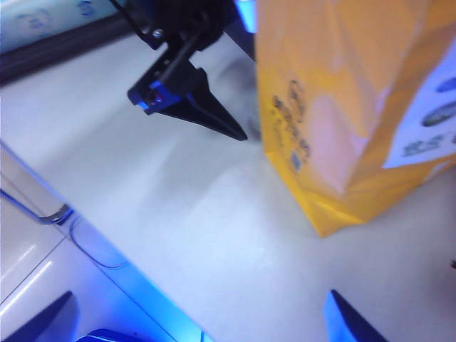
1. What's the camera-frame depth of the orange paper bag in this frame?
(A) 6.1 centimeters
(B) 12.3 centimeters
(B) 12.3 centimeters
